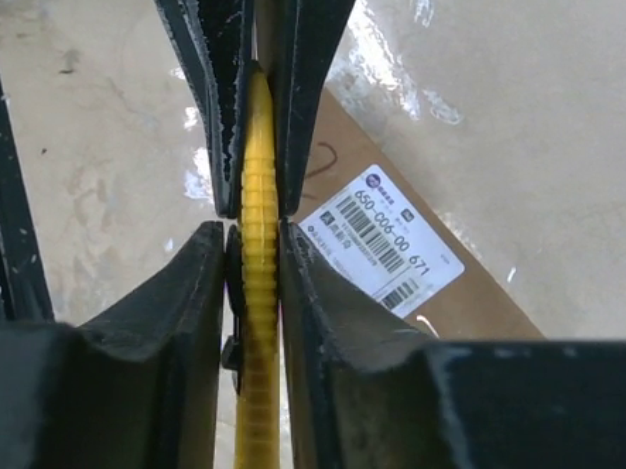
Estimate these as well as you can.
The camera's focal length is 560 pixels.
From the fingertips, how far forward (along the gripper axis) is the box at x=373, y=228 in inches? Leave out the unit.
3.6
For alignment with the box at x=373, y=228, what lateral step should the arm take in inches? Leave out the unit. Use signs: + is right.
+2.6
